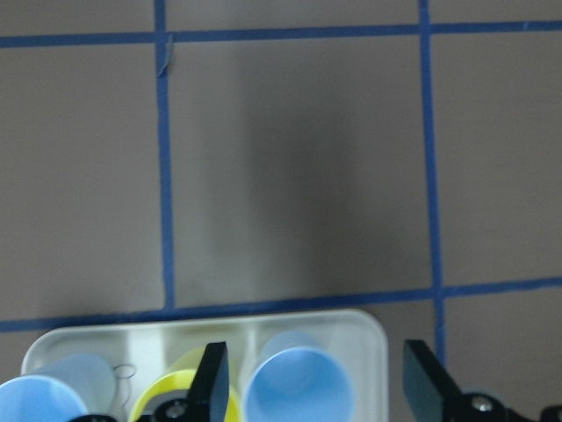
1. What depth does the camera see point 314,213 at?
(A) 368 millimetres (B) 1742 millimetres (C) 800 millimetres (D) 3793 millimetres
A
2. What's the distance from my viewpoint to point 543,108?
(A) 386 millimetres (B) 190 millimetres (C) 271 millimetres (D) 134 millimetres
A
3. I want the depth gap: how far behind point 97,403 is point 480,372?
(A) 72 millimetres (B) 42 millimetres (C) 124 millimetres
A
4. Give me the range from the camera to point 370,56.
(A) 171 millimetres (B) 373 millimetres (C) 551 millimetres (D) 253 millimetres
B
5. what depth is point 320,67 at
(A) 370 millimetres (B) 561 millimetres (C) 244 millimetres
A
6. What distance is point 376,292 from the camera at?
(A) 371 millimetres (B) 1135 millimetres (C) 649 millimetres
A
